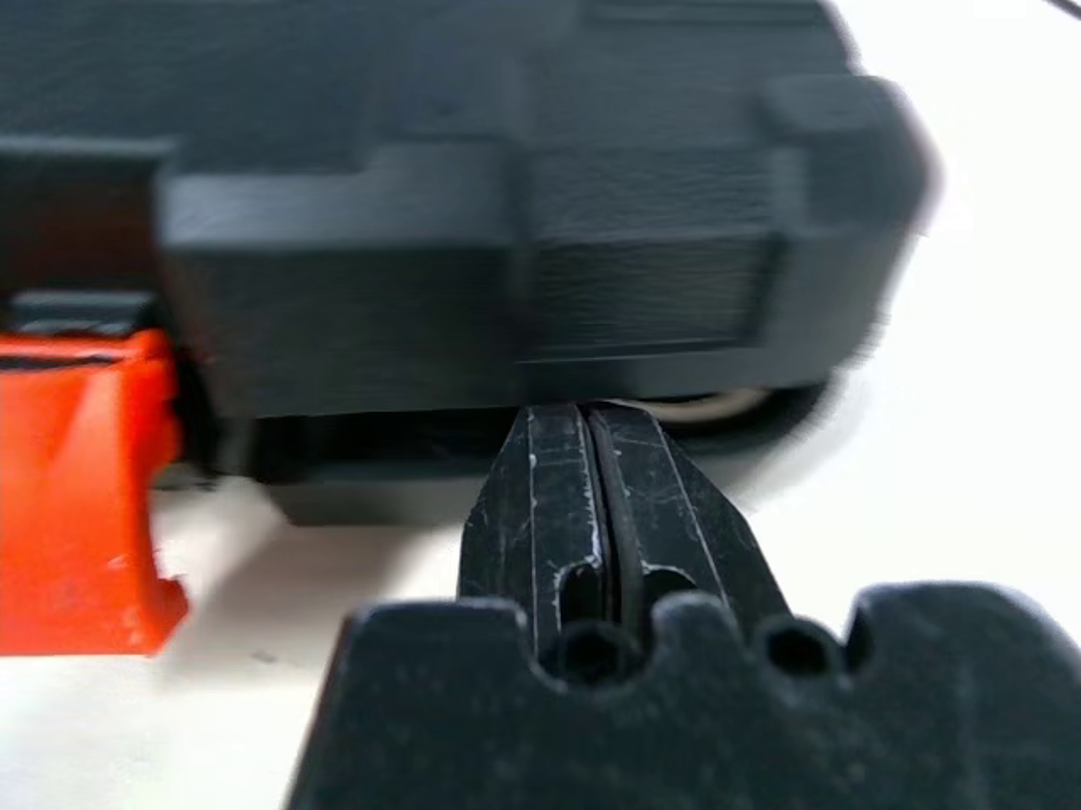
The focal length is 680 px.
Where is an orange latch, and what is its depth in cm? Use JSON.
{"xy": [88, 422], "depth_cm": 7.4}
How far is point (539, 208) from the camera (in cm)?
7.7
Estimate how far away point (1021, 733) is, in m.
0.05
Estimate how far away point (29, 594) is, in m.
0.08
